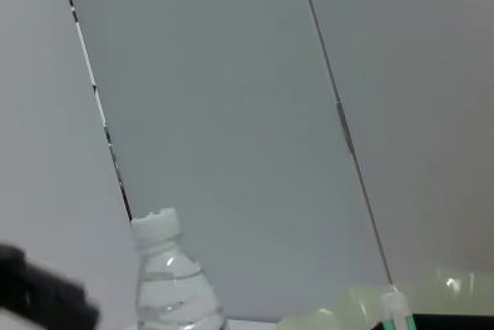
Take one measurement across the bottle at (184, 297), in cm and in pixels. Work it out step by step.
Real size: about 5.4 cm
Opposite edges: (137, 310), (213, 290)
Size in the image = sqrt((213 - 137)^2 + (310 - 290)^2) = 79 px
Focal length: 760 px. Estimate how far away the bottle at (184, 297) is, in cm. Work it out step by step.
Distance = focal length * real size / size in the image = 760 * 5.4 / 79 = 51.9 cm
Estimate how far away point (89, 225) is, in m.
0.967
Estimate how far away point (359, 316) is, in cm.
61.3
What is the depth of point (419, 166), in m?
0.640
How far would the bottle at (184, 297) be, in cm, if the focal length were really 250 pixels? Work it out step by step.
Distance = focal length * real size / size in the image = 250 * 5.4 / 79 = 17.1 cm
